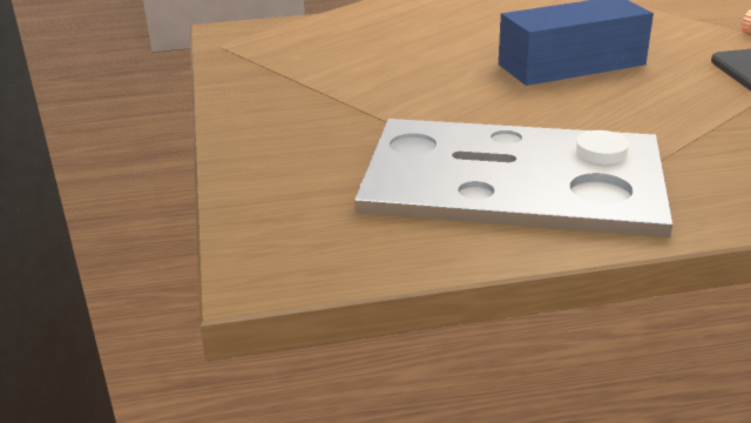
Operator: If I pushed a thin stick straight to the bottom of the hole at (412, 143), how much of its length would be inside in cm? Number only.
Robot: 0.3
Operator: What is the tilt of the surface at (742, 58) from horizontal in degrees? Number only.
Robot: 0
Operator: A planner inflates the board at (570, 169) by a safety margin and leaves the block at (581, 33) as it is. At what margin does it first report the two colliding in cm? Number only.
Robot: 10.2
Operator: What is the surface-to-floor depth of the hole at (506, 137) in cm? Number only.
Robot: 0.3
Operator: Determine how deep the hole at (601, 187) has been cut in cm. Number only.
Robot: 0.7
